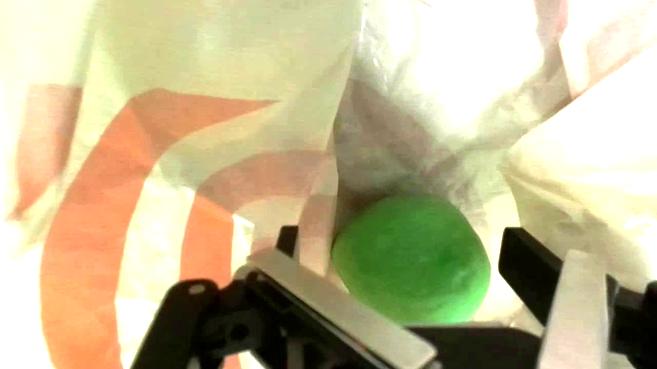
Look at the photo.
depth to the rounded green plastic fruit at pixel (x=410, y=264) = 0.167 m
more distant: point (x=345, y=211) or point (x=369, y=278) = point (x=345, y=211)
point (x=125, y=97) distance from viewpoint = 0.160 m
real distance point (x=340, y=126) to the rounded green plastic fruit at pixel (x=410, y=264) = 0.074 m
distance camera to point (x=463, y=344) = 0.087 m
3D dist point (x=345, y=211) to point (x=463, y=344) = 0.121 m
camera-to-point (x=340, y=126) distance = 0.186 m
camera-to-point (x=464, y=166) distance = 0.210 m
